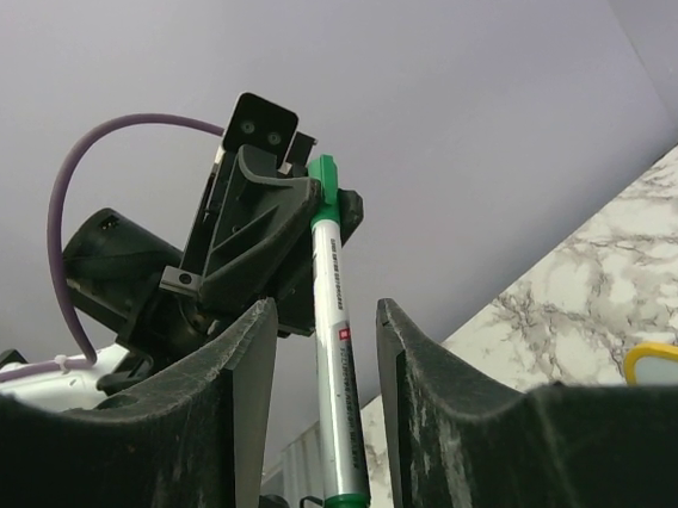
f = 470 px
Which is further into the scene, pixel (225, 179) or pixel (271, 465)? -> Pixel (271, 465).
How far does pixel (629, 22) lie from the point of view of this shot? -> 0.663 metres.
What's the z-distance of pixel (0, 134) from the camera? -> 0.597 metres.
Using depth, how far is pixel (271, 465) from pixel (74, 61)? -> 0.670 metres.
